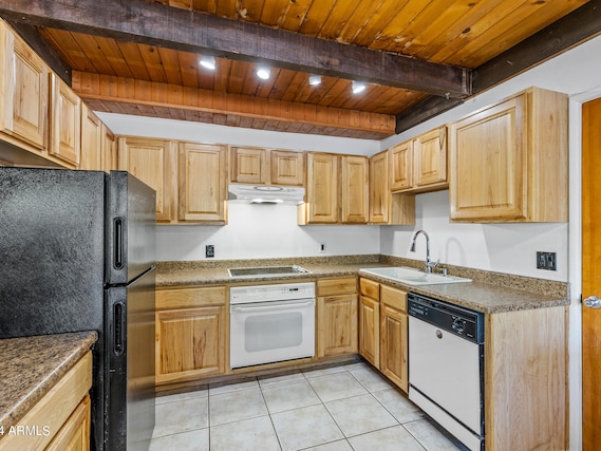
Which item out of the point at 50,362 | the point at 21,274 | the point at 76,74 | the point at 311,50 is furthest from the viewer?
the point at 76,74

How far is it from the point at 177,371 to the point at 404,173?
261 cm

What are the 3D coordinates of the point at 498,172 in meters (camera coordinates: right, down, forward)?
(1.26, -0.34, 1.96)

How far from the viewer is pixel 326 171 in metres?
3.34

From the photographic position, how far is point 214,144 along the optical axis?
300cm

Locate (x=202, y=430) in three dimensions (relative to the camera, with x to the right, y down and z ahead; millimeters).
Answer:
(-668, 1403, 2191)

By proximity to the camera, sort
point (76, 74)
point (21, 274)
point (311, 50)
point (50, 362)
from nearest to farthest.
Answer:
point (50, 362) → point (21, 274) → point (311, 50) → point (76, 74)

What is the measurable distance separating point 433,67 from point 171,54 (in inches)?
75.1

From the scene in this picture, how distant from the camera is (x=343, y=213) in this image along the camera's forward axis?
3.41m

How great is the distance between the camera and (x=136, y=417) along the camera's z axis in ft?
5.52

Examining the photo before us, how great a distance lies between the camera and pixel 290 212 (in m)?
3.55

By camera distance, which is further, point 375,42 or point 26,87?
point 375,42

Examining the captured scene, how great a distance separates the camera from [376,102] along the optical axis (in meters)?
3.08

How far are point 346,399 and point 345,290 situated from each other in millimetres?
948

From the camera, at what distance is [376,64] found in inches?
85.9

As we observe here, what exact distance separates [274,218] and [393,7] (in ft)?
7.37

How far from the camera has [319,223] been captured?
3346mm

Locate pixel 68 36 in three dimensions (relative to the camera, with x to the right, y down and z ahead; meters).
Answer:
(-1.45, -1.19, 2.05)

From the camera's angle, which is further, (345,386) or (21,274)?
(345,386)

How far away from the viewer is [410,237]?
3.31 metres

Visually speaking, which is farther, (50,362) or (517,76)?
(517,76)

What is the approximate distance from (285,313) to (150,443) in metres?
1.29

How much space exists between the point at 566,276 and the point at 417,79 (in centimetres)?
163
